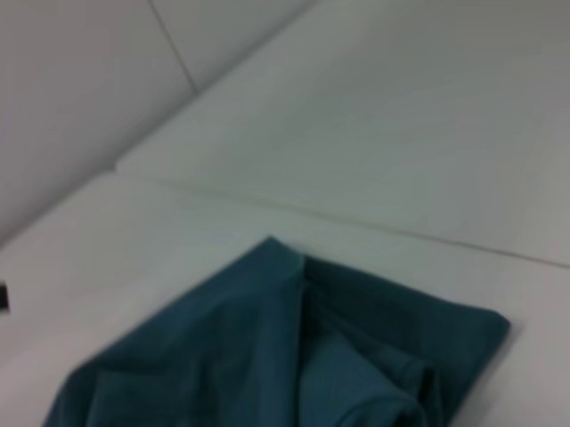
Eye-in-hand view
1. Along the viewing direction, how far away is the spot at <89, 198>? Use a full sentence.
The depth of the spot at <89, 198> is 757 mm.
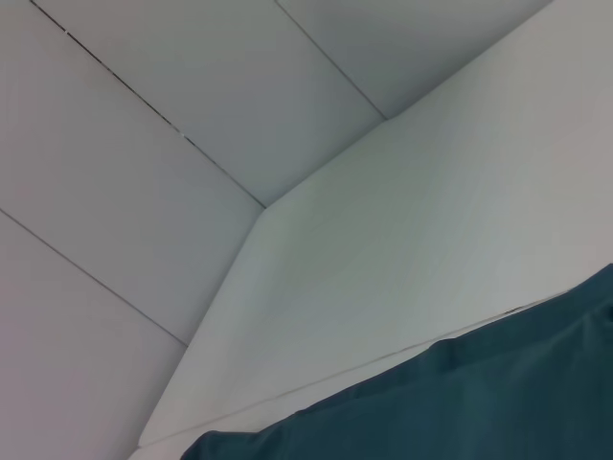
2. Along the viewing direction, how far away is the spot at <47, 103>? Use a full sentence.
The depth of the spot at <47, 103> is 1057 mm.
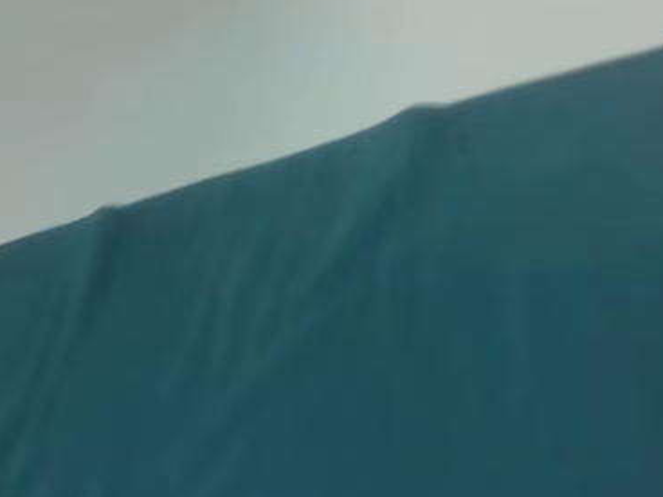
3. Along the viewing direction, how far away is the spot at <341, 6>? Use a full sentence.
The depth of the spot at <341, 6> is 652 mm.
